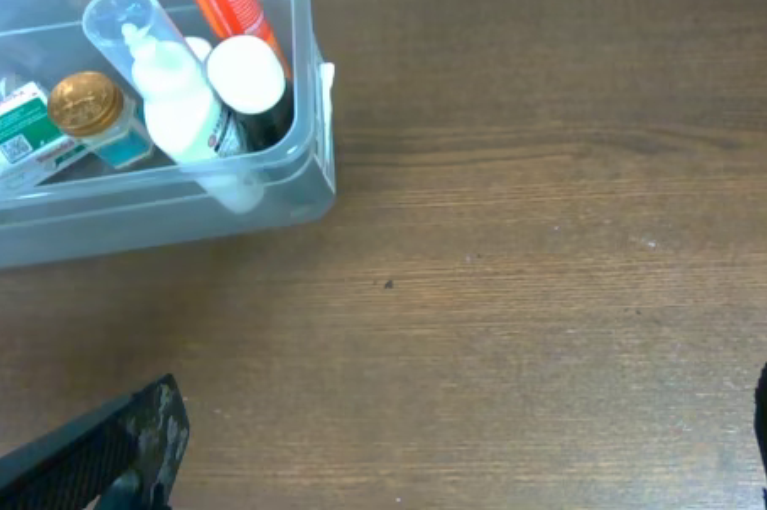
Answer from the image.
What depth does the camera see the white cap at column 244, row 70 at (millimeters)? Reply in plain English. Seen from the camera, the white cap at column 244, row 70 lies at a depth of 242mm.
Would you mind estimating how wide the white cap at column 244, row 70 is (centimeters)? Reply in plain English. The white cap at column 244, row 70 has a width of 3.0cm.
